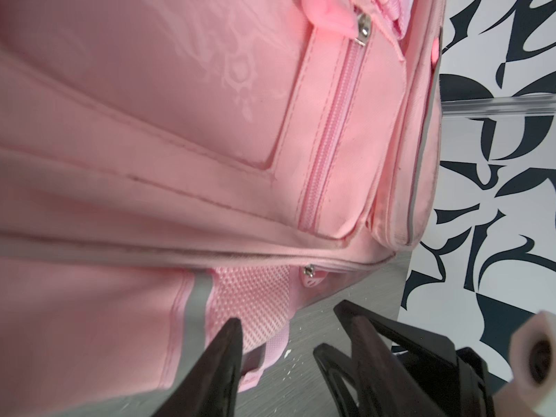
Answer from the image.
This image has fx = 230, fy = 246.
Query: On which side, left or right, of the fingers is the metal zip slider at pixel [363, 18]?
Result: right
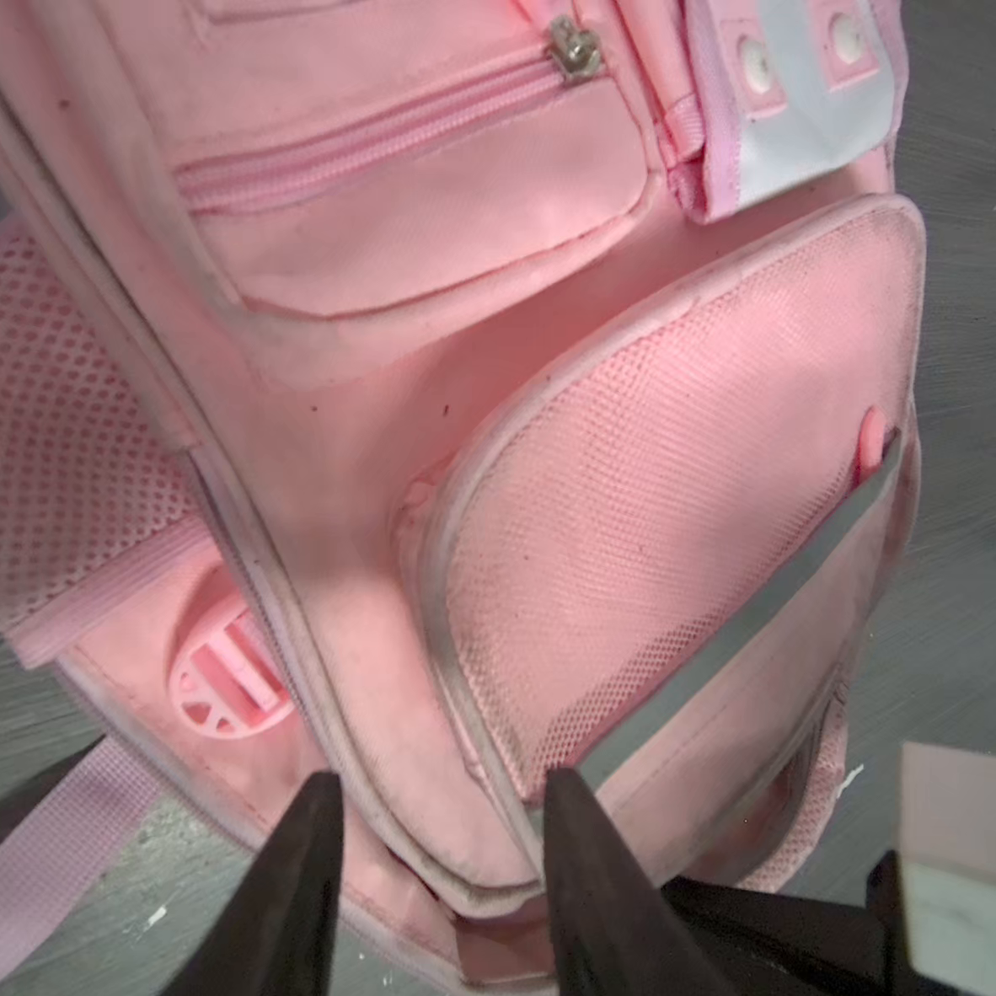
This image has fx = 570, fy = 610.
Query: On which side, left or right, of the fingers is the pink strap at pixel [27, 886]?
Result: left
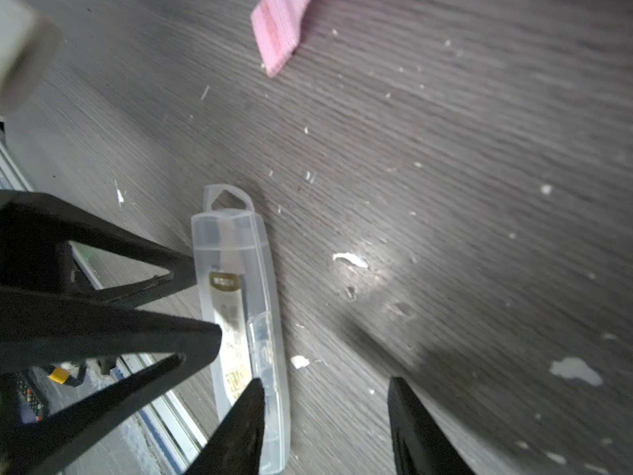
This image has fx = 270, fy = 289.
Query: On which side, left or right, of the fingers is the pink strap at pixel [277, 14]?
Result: left
